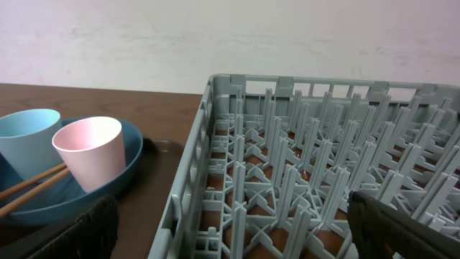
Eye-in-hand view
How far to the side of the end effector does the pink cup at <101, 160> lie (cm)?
left 14.7
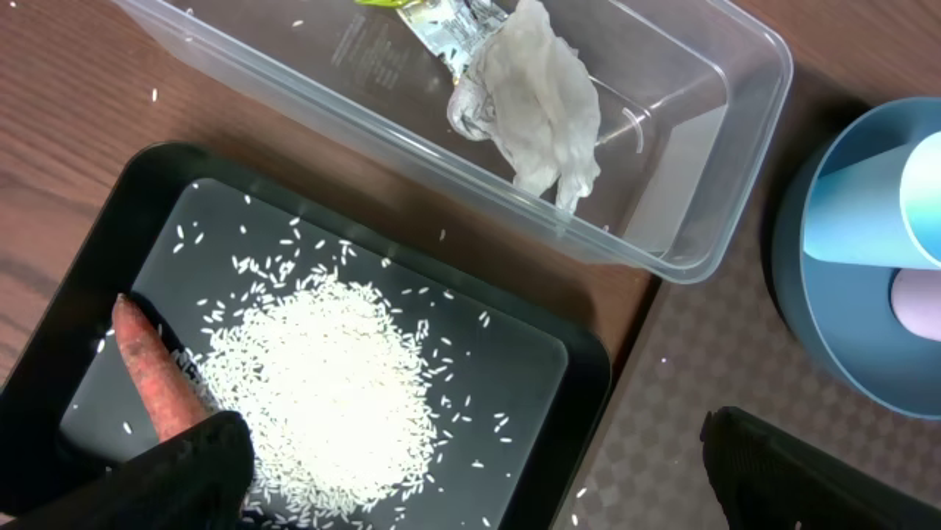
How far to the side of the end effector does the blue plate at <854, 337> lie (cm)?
right 27.1
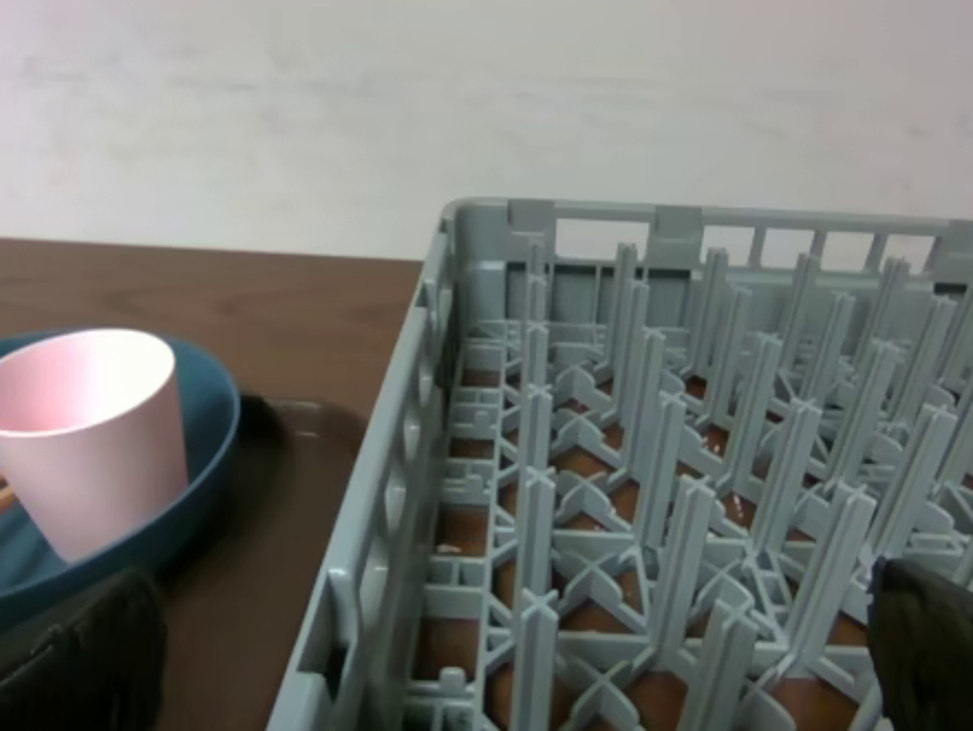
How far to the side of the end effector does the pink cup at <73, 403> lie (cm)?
left 18.7
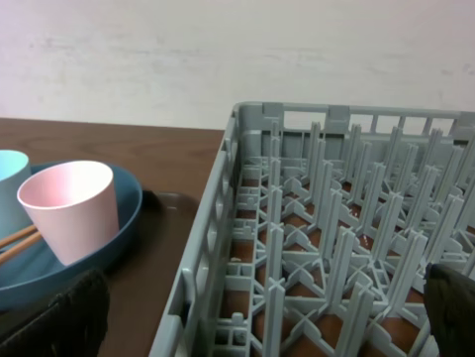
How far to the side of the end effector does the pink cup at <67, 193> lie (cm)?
left 18.7
